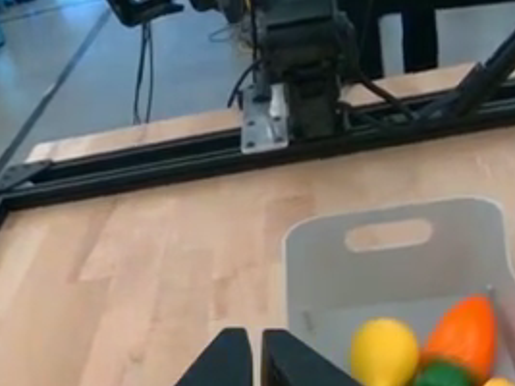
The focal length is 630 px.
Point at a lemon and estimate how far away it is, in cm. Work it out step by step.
Pixel: (382, 356)
Opposite edges: (356, 336), (414, 375)
Span in the image = √((414 - 356)² + (375 - 336)²) = 70 px
Actual span ≈ 4.1 cm
Distance from the camera = focal length · actual span / span in the image = 630 · 4.1 / 70 = 36.9 cm
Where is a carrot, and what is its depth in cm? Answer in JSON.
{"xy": [460, 344], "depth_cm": 37.2}
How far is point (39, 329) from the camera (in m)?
0.533
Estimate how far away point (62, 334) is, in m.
0.519
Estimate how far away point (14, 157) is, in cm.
313.5
